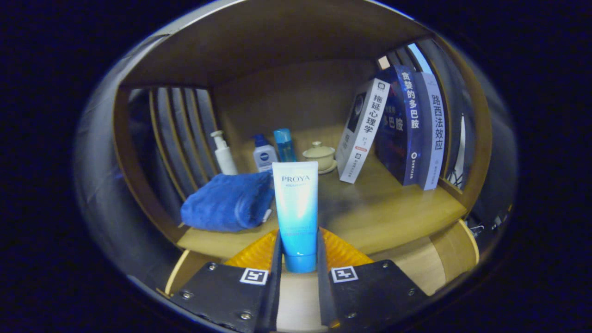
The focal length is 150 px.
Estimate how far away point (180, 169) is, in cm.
24.4
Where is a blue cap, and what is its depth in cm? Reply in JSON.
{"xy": [301, 264], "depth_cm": 10.5}
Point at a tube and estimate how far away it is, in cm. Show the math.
Pixel: (294, 174)
Endpoints: (278, 217), (316, 216)
Span in pixels = √((316 - 278)² + (217 - 216)²) = 38 px
Physical span ≈ 3.1 cm
Depth = focal length × physical span / span in pixels = 150 × 3.1 / 38 = 12.2 cm
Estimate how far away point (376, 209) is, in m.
0.22
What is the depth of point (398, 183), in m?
0.27
